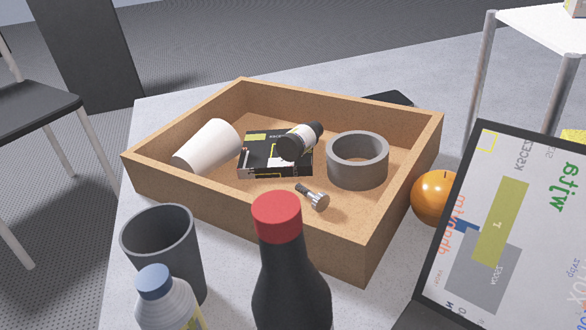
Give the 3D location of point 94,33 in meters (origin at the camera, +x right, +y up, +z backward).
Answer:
(-1.023, 0.679, -2.025)

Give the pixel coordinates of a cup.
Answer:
(208,148)

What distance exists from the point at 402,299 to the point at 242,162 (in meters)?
0.325

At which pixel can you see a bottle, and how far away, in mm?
(165,301), 344 mm

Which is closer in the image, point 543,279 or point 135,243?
point 543,279

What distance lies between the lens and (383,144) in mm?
592

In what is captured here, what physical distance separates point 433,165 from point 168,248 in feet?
1.407

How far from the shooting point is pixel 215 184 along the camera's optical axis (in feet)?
1.687

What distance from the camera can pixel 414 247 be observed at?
1.618 feet

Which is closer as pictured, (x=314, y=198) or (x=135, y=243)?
(x=135, y=243)

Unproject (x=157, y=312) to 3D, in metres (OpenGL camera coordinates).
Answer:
(-0.118, -0.129, -0.342)

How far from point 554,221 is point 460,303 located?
0.118 meters

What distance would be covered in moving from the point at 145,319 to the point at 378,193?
1.171ft

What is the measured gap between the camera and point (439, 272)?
0.405m

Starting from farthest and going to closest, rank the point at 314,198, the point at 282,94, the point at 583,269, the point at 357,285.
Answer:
the point at 282,94
the point at 314,198
the point at 357,285
the point at 583,269

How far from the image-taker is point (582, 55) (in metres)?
0.377

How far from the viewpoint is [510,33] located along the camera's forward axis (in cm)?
103.3

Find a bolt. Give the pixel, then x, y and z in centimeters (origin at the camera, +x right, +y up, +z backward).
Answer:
(317, 200), at (3.4, -4.8, -53.9)

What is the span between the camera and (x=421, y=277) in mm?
417

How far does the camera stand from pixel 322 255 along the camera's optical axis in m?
0.456
